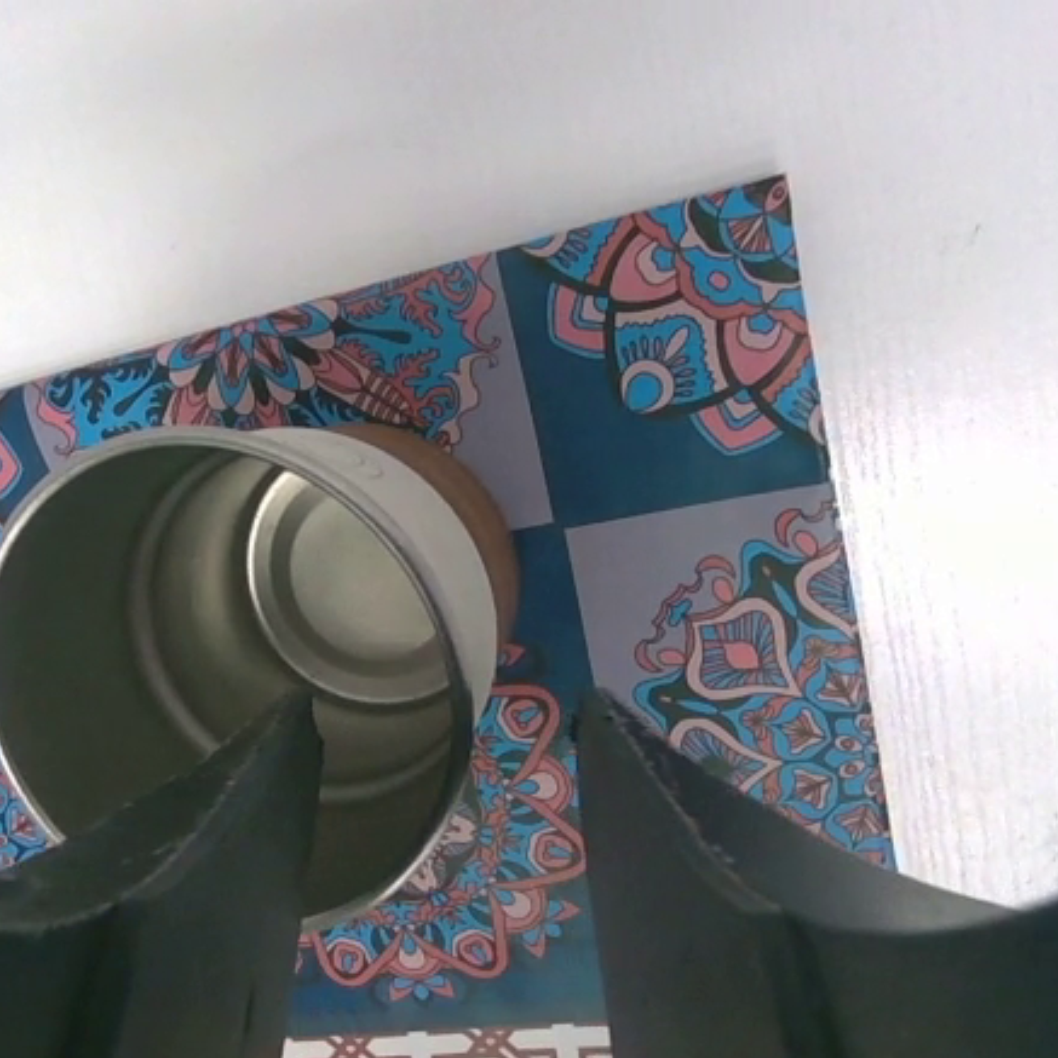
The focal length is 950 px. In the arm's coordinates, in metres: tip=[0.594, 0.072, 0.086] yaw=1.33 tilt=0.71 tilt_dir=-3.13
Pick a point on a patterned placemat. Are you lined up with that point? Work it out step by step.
Patterned placemat: at (616, 369)
Spot straight below the gripper: (461, 682)
Gap right in the picture: about 0.022 m
Gap up in the picture: about 0.053 m
Picture right, in the arm's axes = (cos(yaw), sin(yaw)) = (cos(1.33), sin(1.33)) = (0.238, 0.971)
Picture up, in the arm's axes = (-sin(yaw), cos(yaw)) = (-0.971, 0.238)
Move = gap right * picture right + gap up * picture up = 0.022 * (0.238, 0.971) + 0.053 * (-0.971, 0.238) = (-0.046, 0.034) m
New position = tip + move = (0.594, 0.072) + (-0.046, 0.034) = (0.548, 0.106) m
Distance to move = sqrt((-0.046)^2 + 0.034^2) = 0.057 m
Lined up (within 0.02 m)? 0.057 >= 0.02, so no
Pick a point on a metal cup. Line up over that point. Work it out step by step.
Metal cup: at (192, 575)
Spot straight below the gripper: (461, 682)
Gap right in the picture: about -0.061 m
Gap up in the picture: about 0.012 m
Picture right, in the arm's axes = (cos(yaw), sin(yaw)) = (cos(1.33), sin(1.33)) = (0.238, 0.971)
Picture up, in the arm's axes = (-sin(yaw), cos(yaw)) = (-0.971, 0.238)
Move = gap right * picture right + gap up * picture up = -0.061 * (0.238, 0.971) + 0.012 * (-0.971, 0.238) = (-0.026, -0.056) m
New position = tip + move = (0.594, 0.072) + (-0.026, -0.056) = (0.568, 0.016) m
Distance to move = sqrt((-0.026)^2 + (-0.056)^2) = 0.062 m
Lined up before moving (within 0.02 m)? 0.062 >= 0.02, so no
